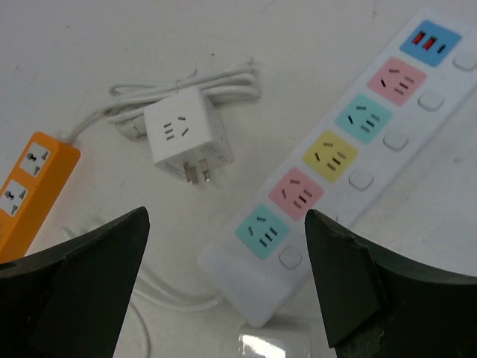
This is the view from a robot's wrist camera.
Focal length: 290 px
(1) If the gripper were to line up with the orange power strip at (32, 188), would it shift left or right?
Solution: left
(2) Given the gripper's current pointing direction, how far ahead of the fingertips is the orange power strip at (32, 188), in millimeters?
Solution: 117
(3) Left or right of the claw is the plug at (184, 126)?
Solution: left
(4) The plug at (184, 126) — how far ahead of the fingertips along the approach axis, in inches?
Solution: 4.6
